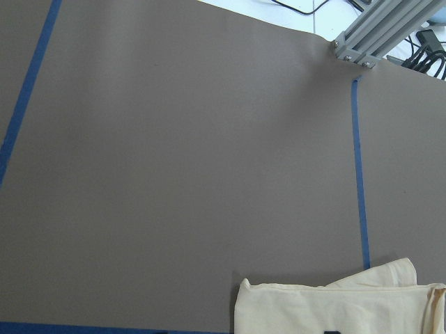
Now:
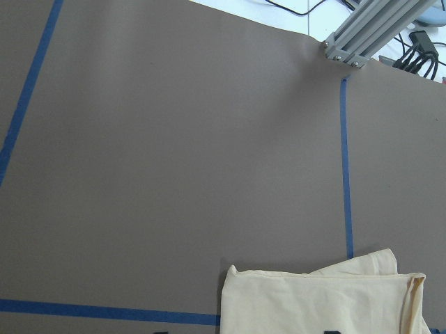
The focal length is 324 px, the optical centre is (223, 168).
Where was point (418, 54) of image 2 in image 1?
[427, 54]
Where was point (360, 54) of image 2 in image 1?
[372, 54]
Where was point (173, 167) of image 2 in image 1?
[181, 174]
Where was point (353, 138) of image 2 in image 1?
[366, 141]
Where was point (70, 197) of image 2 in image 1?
[71, 208]
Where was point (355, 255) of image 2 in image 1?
[371, 264]
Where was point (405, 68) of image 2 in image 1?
[414, 68]
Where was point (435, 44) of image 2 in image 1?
[442, 44]
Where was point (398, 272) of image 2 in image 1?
[418, 283]
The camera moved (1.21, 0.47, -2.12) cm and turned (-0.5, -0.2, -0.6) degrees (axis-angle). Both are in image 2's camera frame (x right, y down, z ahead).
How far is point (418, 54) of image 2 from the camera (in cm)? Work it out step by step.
Match in image 1: (427, 54)
Lens distortion: small
With the camera's turn undone = (427, 54) rotated by (0.5, 0.2, 0.6) degrees = (430, 53)
Shift in x = 430 - 418 = 12 px
Pixels from centre = 430 - 223 = 207 px
Depth = (focal length * move right - pixels from centre * move ahead) / shift = (324 * 1.21 - 207 * (-2.12)) / 12 = (392.04 - (-438.84)) / 12 = 830.88 / 12 = 69.2 cm
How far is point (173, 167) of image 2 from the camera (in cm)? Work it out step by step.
Match in image 1: (181, 174)
Lens distortion: small
With the camera's turn undone = (181, 174) rotated by (0.5, 0.2, 0.6) degrees = (182, 171)
Shift in x = 182 - 173 = 9 px, too small to triangulate
Depth by eye: about 37.0 cm
